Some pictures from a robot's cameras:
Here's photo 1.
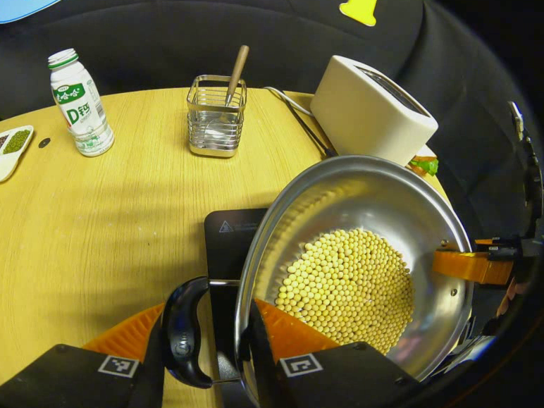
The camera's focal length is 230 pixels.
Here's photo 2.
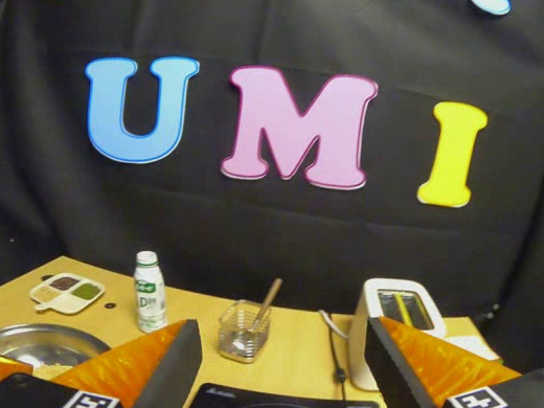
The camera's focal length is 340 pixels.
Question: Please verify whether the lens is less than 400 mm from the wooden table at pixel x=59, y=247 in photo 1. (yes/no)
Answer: Yes

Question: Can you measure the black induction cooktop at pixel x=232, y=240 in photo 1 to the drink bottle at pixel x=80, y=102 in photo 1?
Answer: 271 mm

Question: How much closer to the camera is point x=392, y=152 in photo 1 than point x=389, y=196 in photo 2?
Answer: 562 mm

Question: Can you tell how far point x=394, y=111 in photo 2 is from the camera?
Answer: 798 mm

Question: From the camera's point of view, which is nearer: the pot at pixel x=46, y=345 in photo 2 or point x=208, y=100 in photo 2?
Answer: The pot at pixel x=46, y=345 in photo 2

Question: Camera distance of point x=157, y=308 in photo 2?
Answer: 618 mm

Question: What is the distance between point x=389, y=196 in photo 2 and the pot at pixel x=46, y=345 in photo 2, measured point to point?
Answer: 857 mm

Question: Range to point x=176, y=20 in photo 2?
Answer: 772 mm

